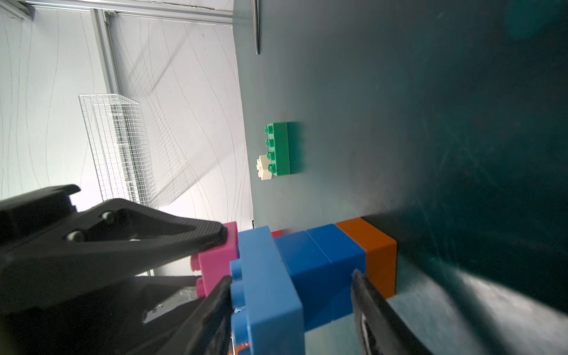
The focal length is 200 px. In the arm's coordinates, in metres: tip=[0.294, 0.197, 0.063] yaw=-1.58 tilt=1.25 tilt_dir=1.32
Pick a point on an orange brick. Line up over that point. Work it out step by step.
Orange brick: at (373, 245)
Going straight down, the gripper lands at: (384, 263)
Error right in the image ≈ 0.006 m (as if seen from straight overhead; perspective puts the point's pixel left of the landing spot)
Error up in the image ≈ 0.016 m
Image right, in the arm's axes = (cos(yaw), sin(yaw)) = (cos(-1.58), sin(-1.58)) = (-0.009, -1.000)
Image up, in the arm's axes = (-sin(yaw), cos(yaw)) = (1.000, -0.009)
Move = error right × image right + error up × image up = 0.006 × (-0.009, -1.000) + 0.016 × (1.000, -0.009) = (0.016, -0.006) m
Goal = tip + move = (0.294, 0.197) + (0.016, -0.006) = (0.310, 0.191) m
Length of the move = √(0.016² + (-0.006)²) = 0.017 m
Lined up before the move (within 0.02 m)? 0.017 < 0.02, so yes
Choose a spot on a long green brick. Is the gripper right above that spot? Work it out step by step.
Long green brick: at (281, 148)
Going straight down, the gripper lands at: (384, 263)
Error right in the image ≈ -0.165 m
Error up in the image ≈ 0.042 m
Image right, in the arm's axes = (cos(yaw), sin(yaw)) = (cos(-1.58), sin(-1.58)) = (-0.009, -1.000)
Image up, in the arm's axes = (-sin(yaw), cos(yaw)) = (1.000, -0.009)
Move = error right × image right + error up × image up = -0.165 × (-0.009, -1.000) + 0.042 × (1.000, -0.009) = (0.043, 0.165) m
Goal = tip + move = (0.294, 0.197) + (0.043, 0.165) = (0.337, 0.362) m
Length of the move = √(0.043² + 0.165²) = 0.171 m
Lined up (within 0.02 m)? 0.171 ≥ 0.02, so no
